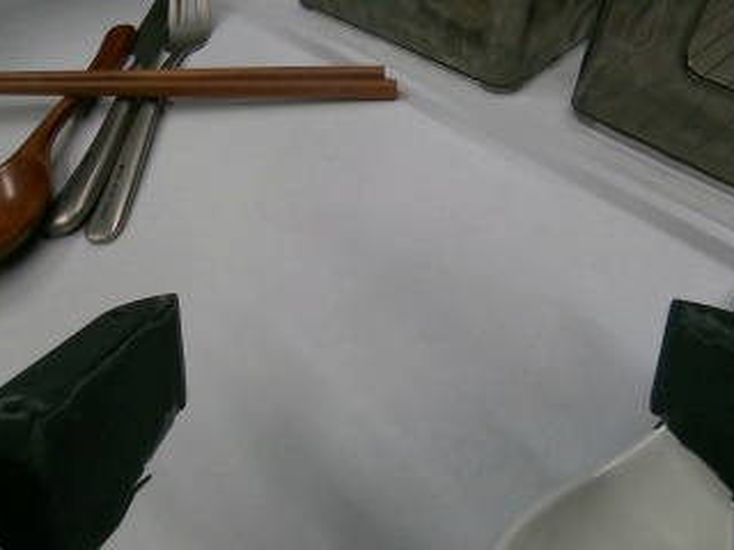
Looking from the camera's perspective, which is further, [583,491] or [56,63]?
[56,63]

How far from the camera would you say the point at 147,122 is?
0.698 feet

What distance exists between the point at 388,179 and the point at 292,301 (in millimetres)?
62

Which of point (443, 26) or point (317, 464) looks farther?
point (443, 26)

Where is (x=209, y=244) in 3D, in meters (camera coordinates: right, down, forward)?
(-0.055, -0.011, 0.174)

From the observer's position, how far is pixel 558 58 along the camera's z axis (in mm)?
223

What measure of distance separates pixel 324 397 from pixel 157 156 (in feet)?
0.43

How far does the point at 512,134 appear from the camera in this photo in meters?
0.20

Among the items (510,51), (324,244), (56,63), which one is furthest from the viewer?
(56,63)

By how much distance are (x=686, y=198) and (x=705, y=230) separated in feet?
0.05

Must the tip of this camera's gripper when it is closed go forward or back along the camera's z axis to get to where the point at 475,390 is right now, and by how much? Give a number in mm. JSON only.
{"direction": "forward", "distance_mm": 20}

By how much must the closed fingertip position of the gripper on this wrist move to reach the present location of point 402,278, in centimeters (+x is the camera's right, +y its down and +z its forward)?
(0.2, -0.5, 4.5)

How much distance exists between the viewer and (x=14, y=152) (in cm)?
21.6

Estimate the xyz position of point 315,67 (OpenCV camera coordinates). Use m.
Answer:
(-0.023, -0.092, 0.219)

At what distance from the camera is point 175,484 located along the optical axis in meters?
0.12

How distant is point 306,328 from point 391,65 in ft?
0.47

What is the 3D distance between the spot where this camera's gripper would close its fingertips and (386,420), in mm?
36

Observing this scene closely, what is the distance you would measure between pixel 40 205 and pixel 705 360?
0.20 metres

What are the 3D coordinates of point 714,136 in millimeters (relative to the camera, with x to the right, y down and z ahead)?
(114, -46, 163)

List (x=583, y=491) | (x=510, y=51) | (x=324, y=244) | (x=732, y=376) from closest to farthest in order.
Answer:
(x=732, y=376) → (x=583, y=491) → (x=324, y=244) → (x=510, y=51)

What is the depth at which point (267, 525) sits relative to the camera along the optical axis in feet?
0.38

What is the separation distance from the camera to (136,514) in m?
0.12

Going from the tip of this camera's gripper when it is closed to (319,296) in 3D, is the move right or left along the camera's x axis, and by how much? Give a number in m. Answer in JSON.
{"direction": "left", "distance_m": 0.023}

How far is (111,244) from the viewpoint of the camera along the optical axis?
0.582 ft

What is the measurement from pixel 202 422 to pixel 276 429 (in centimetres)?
2.0

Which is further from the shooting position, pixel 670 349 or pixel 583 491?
pixel 583 491

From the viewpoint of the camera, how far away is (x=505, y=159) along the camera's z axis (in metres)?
0.19
